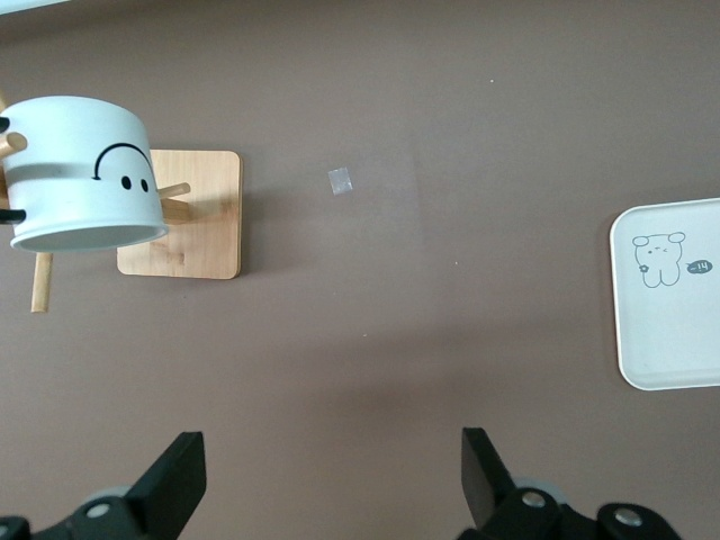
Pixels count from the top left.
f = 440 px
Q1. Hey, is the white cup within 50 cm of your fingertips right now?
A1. yes

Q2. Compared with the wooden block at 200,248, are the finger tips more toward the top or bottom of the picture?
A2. bottom

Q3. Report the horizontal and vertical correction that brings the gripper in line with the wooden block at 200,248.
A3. 19.7 cm left, 6.2 cm up

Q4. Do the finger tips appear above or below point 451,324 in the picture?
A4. below

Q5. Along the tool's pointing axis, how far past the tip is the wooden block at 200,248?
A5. approx. 39.5 cm

